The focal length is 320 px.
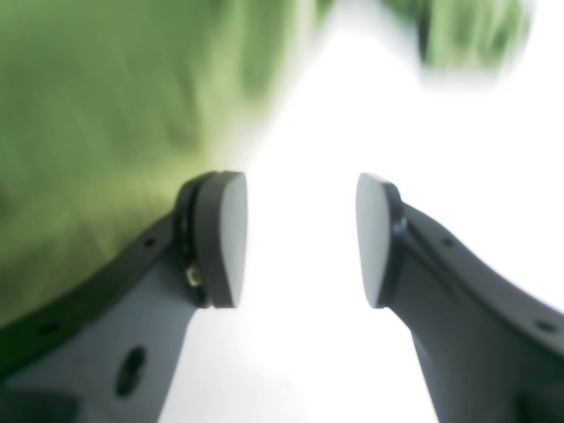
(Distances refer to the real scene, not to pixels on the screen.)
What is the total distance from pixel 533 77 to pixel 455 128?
0.241 ft

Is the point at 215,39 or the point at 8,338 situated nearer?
the point at 8,338

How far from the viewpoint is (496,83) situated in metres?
0.22

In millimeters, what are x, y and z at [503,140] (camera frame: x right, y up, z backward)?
(163, 52, -227)

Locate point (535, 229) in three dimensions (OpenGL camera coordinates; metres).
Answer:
(0.201, -0.014, -0.243)

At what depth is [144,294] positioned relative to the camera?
0.07 metres

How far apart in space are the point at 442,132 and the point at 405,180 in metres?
0.04

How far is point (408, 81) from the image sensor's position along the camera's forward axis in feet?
0.69

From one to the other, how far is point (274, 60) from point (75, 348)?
183 millimetres

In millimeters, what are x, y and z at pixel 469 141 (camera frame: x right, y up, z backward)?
(136, 50, -224)

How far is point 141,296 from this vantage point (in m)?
0.07

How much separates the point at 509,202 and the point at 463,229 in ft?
0.14

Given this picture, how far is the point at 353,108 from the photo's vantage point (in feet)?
0.69

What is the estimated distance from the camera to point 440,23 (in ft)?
0.66

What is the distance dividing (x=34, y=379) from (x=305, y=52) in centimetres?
19.9

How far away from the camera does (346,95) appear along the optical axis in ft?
0.68

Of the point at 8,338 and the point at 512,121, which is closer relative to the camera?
the point at 8,338

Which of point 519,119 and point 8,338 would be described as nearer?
point 8,338

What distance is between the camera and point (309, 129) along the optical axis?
8.29 inches

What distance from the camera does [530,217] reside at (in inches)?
9.45

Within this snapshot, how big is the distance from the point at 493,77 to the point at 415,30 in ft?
0.23
